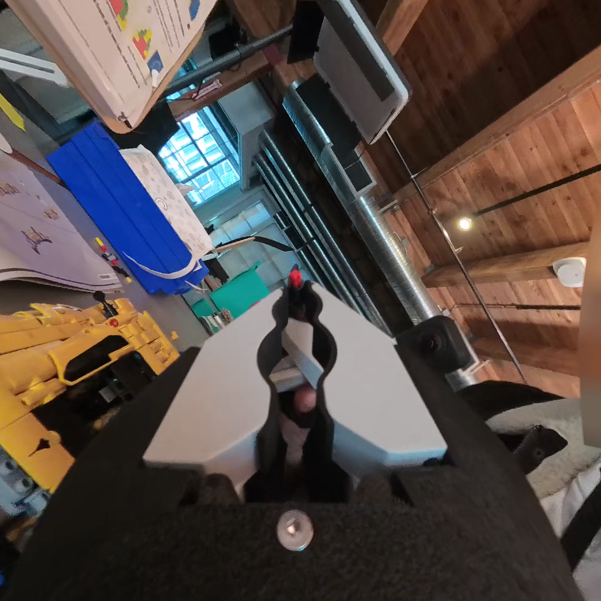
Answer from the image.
does the yellow Lego car model seen at (x=54, y=365) sit further than 29 cm away from the lens
Answer in JSON.
=> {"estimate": false}
what depth is the blue bin seen at (x=121, y=202) at
Answer in centimetres. Answer in JSON.
=> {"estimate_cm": 52.7}
I want the one farther from the camera, pixel (x=557, y=225) or pixel (x=144, y=110). Answer in JSON.
=> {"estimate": "pixel (x=557, y=225)"}
Between the blue bin seen at (x=121, y=202) and pixel (x=38, y=549), what's the distance in centimetres? Answer in JSON.
=> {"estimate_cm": 57.9}
Judging from the image, how far is the yellow Lego car model seen at (x=54, y=365) from pixel (x=557, y=225) in centimetres? Answer in JSON.
=> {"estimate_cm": 359.5}
